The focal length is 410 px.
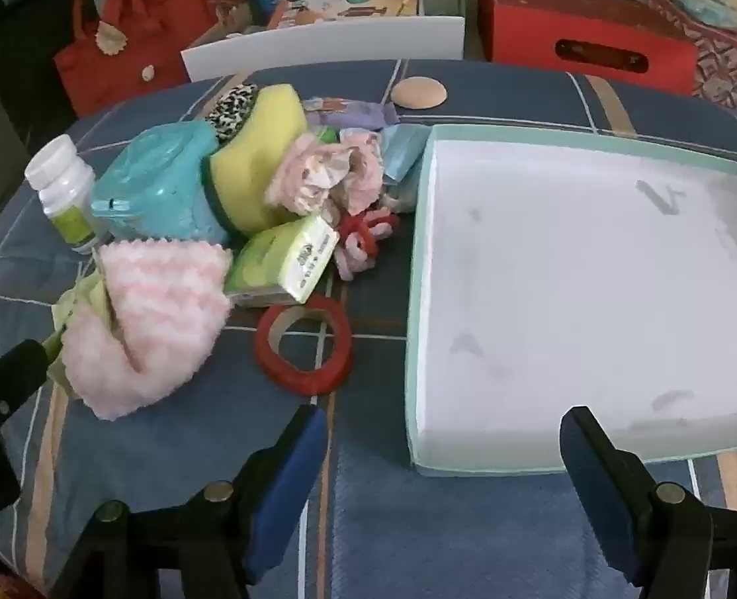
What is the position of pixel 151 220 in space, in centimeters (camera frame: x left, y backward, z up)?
(12.7, -20.8, 4.5)

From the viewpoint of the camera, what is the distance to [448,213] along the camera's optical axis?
25.7cm

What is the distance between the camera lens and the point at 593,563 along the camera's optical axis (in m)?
0.14

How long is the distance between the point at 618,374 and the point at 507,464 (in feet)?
0.26

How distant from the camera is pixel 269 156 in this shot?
235mm

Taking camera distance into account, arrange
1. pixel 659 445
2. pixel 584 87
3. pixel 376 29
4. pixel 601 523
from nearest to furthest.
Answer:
pixel 601 523 → pixel 659 445 → pixel 584 87 → pixel 376 29

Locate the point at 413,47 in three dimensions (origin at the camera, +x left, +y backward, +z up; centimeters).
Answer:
(-4.4, -44.2, 31.8)

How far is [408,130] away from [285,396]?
0.21m

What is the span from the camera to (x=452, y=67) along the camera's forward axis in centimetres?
39.3

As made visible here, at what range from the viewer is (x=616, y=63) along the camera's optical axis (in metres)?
0.43

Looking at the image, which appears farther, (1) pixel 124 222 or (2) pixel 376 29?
(2) pixel 376 29

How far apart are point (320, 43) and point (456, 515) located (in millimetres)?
528

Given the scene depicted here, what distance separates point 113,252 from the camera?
0.21 metres

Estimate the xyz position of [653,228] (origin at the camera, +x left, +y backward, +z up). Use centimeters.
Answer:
(-19.7, -23.1, 5.1)

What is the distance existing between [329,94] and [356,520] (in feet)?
1.23

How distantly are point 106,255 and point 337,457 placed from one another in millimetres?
184

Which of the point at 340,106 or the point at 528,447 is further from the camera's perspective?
the point at 340,106

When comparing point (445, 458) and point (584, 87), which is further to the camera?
point (584, 87)

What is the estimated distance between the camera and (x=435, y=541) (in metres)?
0.16

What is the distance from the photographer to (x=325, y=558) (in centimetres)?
15.9

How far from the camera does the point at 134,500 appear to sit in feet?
0.60

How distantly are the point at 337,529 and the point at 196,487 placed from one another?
7.9 cm

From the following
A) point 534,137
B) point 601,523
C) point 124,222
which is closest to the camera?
point 601,523
